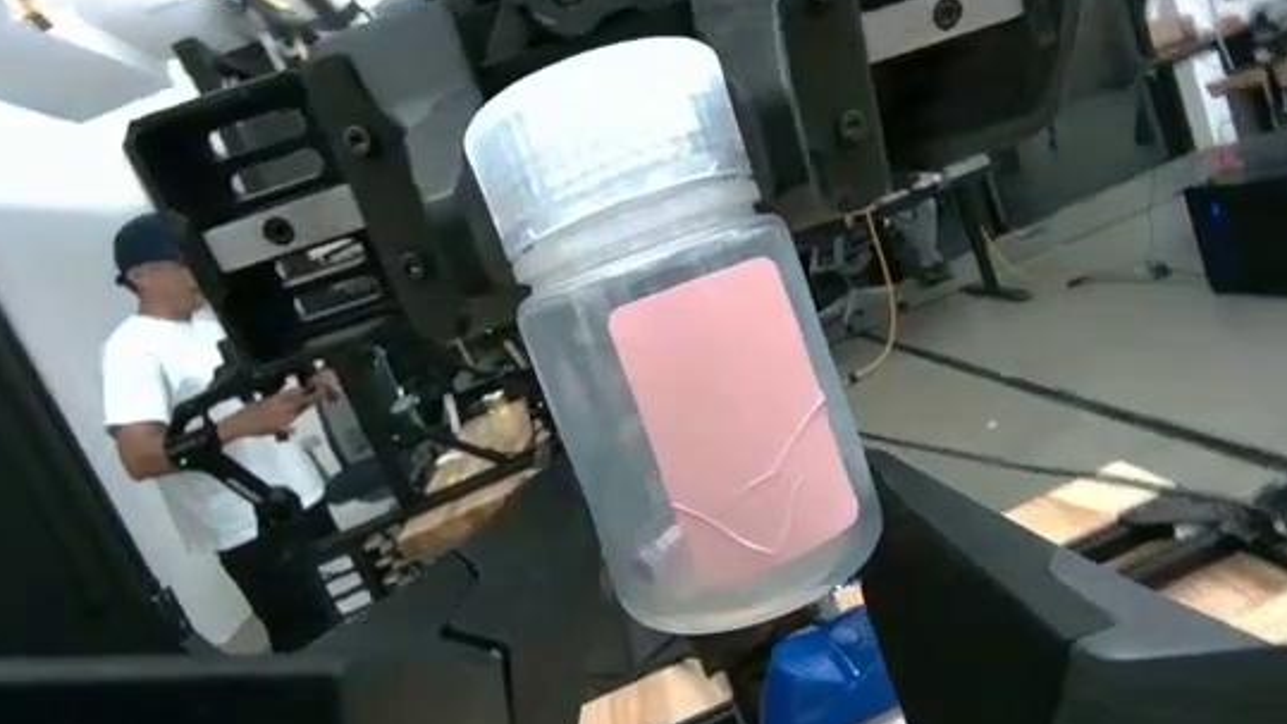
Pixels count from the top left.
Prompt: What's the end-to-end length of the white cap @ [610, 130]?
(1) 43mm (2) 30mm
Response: 2

